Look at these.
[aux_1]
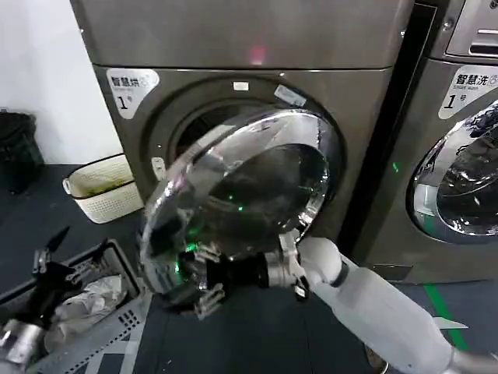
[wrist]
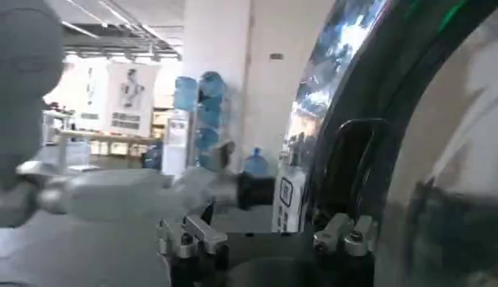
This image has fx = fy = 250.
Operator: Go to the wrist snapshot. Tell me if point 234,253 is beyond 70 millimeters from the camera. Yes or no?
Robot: yes
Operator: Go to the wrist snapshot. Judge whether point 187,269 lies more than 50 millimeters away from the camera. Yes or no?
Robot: yes
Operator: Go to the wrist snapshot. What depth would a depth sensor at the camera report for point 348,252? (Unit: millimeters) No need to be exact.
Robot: approx. 133 millimeters
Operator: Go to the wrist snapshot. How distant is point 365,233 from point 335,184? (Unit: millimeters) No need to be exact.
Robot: approx. 43 millimeters
